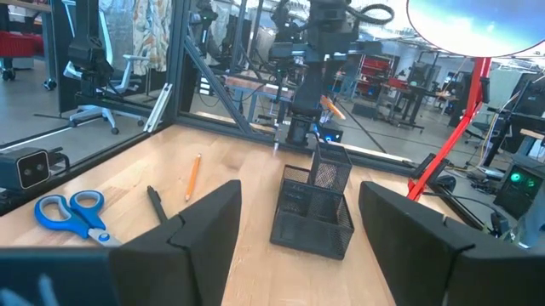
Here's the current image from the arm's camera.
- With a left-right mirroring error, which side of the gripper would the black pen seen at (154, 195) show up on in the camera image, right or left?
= right
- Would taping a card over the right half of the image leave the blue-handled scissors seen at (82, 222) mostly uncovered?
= yes
